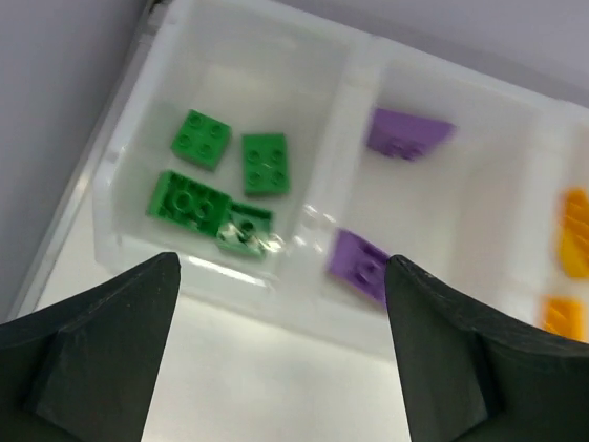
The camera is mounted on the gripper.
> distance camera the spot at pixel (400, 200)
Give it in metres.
It's roughly 0.303 m from the lens.
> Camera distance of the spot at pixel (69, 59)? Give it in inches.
Around 11.3 in.
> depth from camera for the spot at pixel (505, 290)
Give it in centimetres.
Its depth is about 22.4 cm.
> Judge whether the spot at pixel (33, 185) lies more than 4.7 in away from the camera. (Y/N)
Y
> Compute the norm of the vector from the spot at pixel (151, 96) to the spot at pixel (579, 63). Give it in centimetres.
Around 29.3 cm.
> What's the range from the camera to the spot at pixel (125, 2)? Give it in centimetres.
Looks like 31.6 cm.
